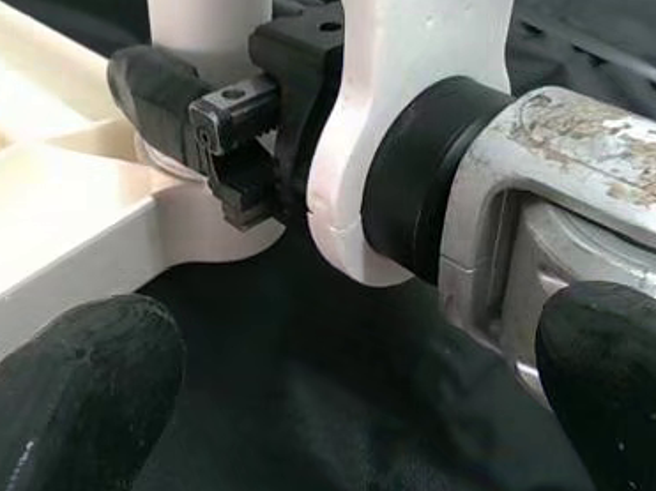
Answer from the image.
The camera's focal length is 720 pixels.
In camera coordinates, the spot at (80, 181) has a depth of 212 millimetres.
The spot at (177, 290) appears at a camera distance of 220 millimetres.
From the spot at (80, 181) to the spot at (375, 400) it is 108 millimetres.
